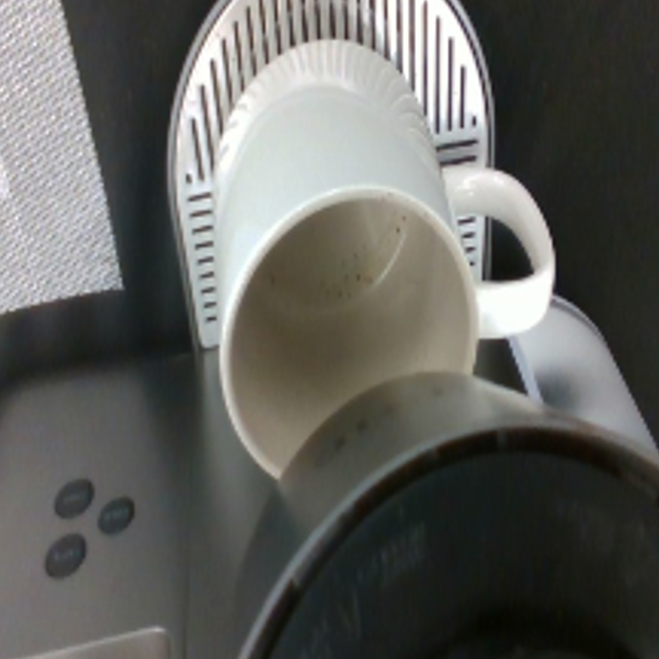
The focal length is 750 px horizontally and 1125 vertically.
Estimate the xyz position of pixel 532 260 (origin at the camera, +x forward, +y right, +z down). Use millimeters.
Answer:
(305, 83, -19)

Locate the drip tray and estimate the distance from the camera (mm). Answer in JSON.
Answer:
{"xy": [212, 166], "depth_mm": 335}

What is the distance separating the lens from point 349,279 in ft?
1.17

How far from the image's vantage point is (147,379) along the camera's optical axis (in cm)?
36.8

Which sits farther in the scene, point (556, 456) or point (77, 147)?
point (77, 147)

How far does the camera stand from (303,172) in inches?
10.32

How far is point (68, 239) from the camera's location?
36.6 cm

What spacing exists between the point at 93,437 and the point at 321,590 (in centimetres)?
25.5

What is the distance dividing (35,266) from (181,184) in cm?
8.7

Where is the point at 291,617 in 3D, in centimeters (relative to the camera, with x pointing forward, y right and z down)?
(11.5, -0.6, 2.9)

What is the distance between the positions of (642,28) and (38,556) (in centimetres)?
31.3

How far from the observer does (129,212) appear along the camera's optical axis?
36.3cm

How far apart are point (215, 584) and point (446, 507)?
0.19 m

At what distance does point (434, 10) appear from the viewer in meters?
0.32

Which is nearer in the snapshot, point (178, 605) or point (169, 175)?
point (178, 605)

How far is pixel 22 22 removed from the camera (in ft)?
1.07

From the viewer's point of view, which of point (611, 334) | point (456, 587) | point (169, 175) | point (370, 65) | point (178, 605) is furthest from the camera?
point (611, 334)

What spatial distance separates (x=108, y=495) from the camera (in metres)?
0.32

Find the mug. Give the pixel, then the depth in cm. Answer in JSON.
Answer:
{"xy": [346, 334], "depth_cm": 35.1}
